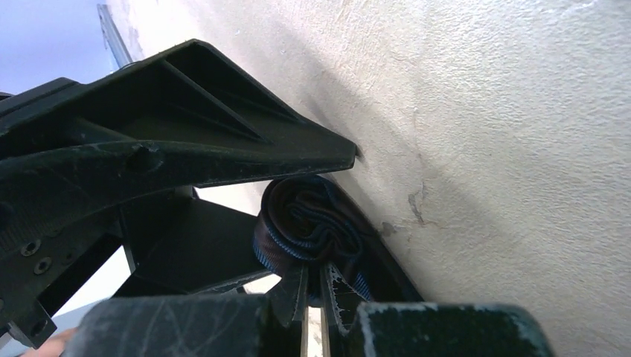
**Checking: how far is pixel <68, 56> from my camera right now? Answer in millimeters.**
about 654 mm

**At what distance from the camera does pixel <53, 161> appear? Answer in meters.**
about 0.074 m

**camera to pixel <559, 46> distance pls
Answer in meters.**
about 0.073 m

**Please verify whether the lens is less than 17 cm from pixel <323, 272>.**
yes

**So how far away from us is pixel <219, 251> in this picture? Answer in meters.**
about 0.165 m

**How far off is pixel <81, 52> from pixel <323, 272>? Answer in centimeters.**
about 79.3 cm

